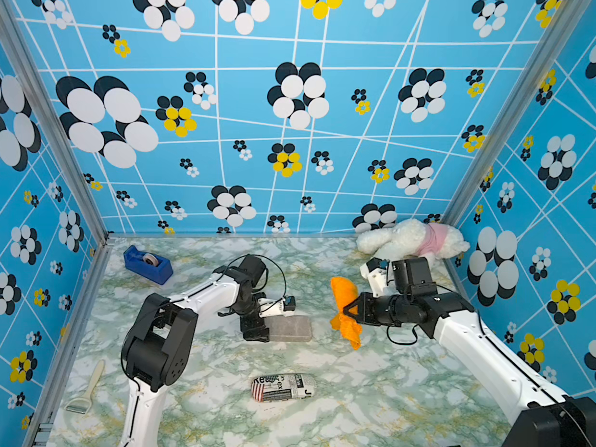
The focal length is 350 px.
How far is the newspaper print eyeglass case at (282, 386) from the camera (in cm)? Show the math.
Opposite edges: (251, 389), (314, 383)
Real size: about 15.5 cm
Size in the image = sqrt((314 - 251)^2 + (389 - 383)^2) = 63 px
Depth = focal length * real size / size in the image = 350 * 15.5 / 63 = 86.1 cm
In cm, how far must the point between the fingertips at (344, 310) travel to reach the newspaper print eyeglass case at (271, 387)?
25.6
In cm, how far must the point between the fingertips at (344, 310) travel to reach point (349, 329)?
4.5
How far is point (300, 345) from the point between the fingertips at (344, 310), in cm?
18.9
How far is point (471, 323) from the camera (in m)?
0.55
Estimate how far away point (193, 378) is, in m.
0.91
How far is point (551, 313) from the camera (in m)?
0.82
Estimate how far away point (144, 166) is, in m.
1.07
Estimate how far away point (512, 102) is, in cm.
88.3
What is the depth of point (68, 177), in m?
1.04
